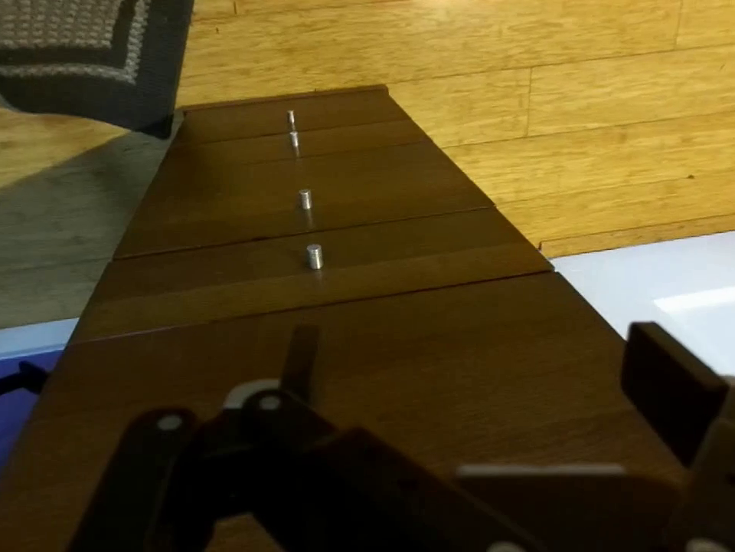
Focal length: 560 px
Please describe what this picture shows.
A dark gripper is in front of a brown wooden set of drawers with small silver knobs, with a light wood floor and part of a dark mat beyond it.
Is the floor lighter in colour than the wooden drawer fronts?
Yes, it is lighter.
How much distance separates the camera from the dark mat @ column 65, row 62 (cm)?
~89.4 cm
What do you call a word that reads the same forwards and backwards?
A palindrome
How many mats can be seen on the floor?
There is one mat on the floor.
